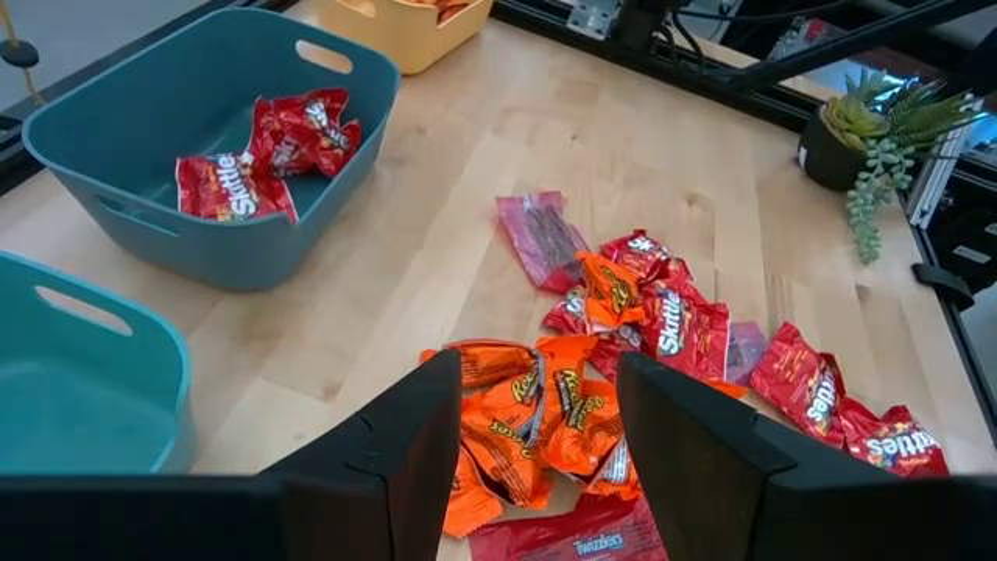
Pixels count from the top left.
Input: Were the red wrapper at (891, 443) and the red sweet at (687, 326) swapped, would the camera then see the red sweet to the right or left of the red wrapper?
A: left
B: right
Output: B: right
Input: Would a gripper starting at the right edge of the image have less or more risk of hitting the red sweet than one at the left edge?
A: more
B: less
Output: A: more
Input: Which side of the red wrapper is its far side from the gripper, right or left, as the camera sees it?
A: right
B: left
Output: A: right
